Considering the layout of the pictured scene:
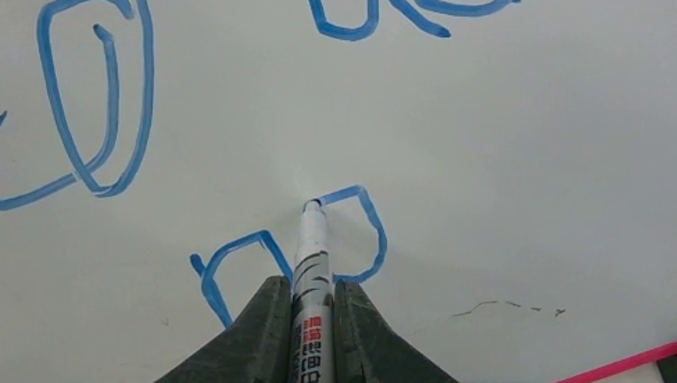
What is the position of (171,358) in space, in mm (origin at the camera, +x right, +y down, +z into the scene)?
(-58, 58, 204)

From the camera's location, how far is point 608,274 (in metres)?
0.215

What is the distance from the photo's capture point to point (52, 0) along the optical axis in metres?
0.153

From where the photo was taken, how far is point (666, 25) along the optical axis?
181 mm

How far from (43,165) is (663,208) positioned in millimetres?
199

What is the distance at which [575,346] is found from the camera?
0.227m

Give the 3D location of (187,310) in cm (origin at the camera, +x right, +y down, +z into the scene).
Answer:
(-5.0, 3.9, 19.6)

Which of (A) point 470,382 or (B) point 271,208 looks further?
(A) point 470,382

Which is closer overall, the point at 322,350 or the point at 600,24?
the point at 322,350

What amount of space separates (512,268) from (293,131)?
0.298 ft

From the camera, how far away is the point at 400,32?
170mm

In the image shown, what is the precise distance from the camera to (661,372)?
241mm

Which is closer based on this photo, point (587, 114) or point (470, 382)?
point (587, 114)

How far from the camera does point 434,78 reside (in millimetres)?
177

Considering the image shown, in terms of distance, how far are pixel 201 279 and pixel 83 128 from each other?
5.9 centimetres

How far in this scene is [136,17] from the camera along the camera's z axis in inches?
6.22

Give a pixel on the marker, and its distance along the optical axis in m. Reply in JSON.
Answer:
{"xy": [310, 290], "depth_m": 0.135}

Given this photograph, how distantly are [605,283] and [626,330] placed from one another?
26 mm
